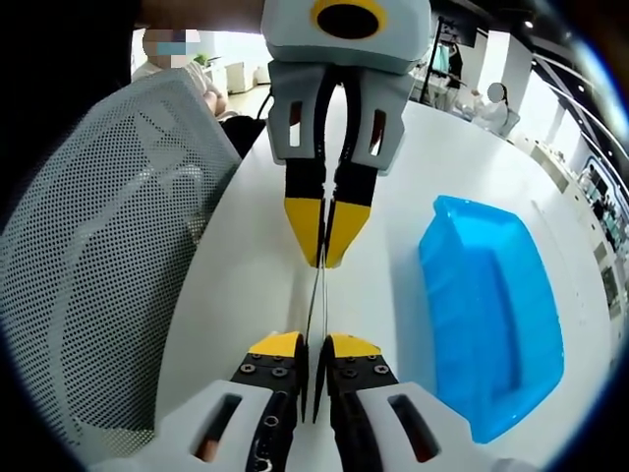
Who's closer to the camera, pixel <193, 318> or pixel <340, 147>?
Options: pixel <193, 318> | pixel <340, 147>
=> pixel <193, 318>
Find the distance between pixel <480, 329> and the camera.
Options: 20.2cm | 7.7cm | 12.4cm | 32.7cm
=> 7.7cm
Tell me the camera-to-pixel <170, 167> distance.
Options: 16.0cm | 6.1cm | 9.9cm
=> 16.0cm
